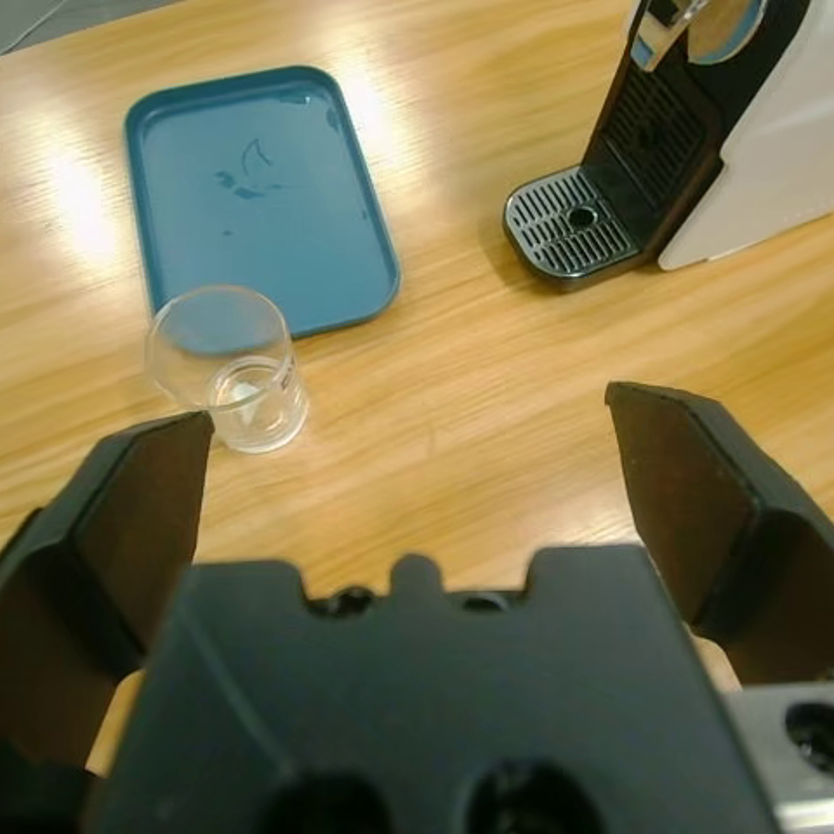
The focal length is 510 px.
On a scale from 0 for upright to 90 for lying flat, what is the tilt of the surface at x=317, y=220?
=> ~90°.
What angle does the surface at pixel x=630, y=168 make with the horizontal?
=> ~86°.
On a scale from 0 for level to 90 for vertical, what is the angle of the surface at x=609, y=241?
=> ~4°.
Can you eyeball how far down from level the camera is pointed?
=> ~69°.
